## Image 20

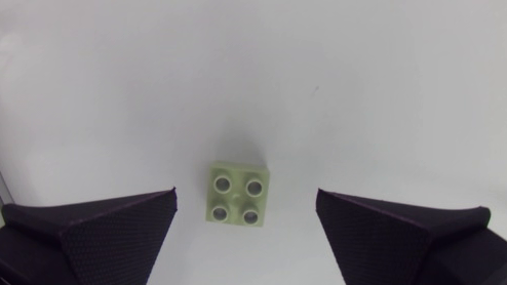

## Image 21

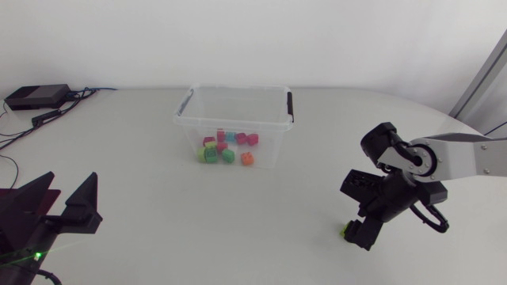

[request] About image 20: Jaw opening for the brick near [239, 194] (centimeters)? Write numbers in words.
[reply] three centimetres
